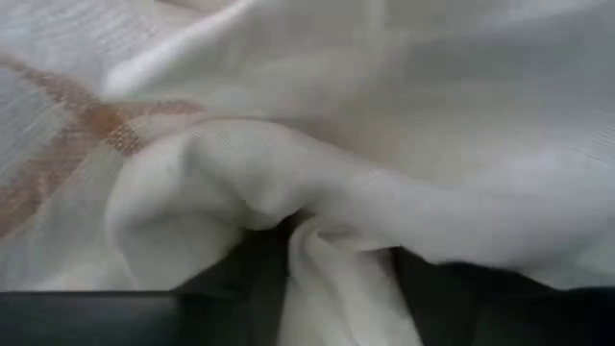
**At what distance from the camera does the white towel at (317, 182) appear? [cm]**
8.1 cm

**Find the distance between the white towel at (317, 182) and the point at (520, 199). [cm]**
5.2 cm

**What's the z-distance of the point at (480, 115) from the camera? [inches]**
3.4 in

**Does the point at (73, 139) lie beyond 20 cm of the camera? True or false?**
false

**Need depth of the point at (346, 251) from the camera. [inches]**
3.5 in

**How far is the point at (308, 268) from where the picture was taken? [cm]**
9.2 cm

